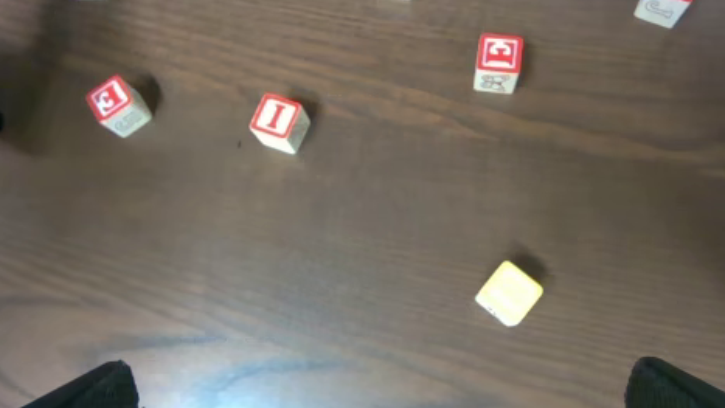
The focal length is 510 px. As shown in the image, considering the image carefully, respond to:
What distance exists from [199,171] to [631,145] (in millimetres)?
322

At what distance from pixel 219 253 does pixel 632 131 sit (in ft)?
1.032

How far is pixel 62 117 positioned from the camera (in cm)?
42.7

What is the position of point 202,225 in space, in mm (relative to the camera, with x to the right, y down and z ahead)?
(-121, 17, 384)

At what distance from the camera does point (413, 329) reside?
0.342 metres

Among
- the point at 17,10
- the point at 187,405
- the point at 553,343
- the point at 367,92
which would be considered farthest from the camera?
the point at 17,10

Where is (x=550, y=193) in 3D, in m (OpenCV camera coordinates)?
(0.134, -0.008, 0.355)

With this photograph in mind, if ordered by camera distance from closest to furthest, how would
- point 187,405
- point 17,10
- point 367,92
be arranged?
1. point 187,405
2. point 367,92
3. point 17,10

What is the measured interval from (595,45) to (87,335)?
1.439ft

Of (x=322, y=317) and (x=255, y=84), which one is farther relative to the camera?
(x=255, y=84)

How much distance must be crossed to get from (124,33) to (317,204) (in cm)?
23.7

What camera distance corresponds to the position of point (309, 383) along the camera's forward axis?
13.45 inches

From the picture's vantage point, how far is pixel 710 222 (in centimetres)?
33.4

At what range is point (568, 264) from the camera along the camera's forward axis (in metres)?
0.340

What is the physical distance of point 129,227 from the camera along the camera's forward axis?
0.392 m

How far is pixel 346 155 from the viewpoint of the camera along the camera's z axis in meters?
0.383

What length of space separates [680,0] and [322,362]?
14.08 inches

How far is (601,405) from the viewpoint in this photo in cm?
31.3

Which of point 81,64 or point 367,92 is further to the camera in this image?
point 81,64

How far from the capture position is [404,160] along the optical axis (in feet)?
1.234

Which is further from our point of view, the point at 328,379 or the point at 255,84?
the point at 255,84

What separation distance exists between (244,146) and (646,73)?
0.308 m

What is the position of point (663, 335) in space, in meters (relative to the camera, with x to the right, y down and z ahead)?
(0.196, 0.086, 0.319)
